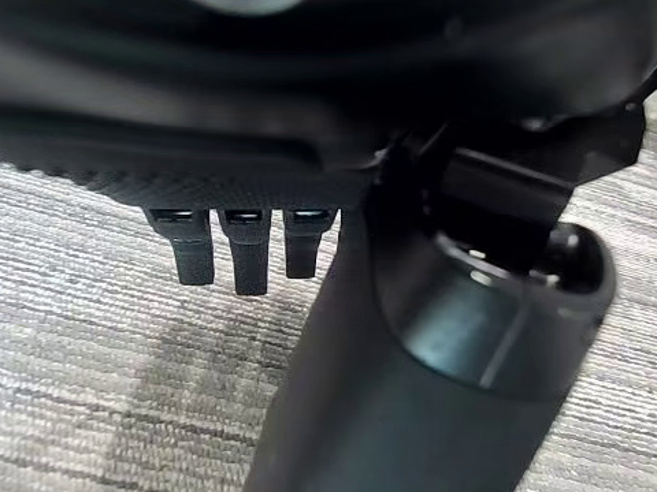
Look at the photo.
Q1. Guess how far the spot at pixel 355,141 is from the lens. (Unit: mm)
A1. Roughly 61 millimetres.

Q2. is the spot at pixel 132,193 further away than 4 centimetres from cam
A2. Yes.

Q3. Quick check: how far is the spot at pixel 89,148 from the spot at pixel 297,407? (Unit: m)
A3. Roughly 0.055 metres.

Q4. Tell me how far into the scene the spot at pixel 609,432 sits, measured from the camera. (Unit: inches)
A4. Roughly 9.0 inches.

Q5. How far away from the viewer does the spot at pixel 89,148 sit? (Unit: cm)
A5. Roughly 5.9 centimetres.

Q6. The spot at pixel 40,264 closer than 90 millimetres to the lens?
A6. No.

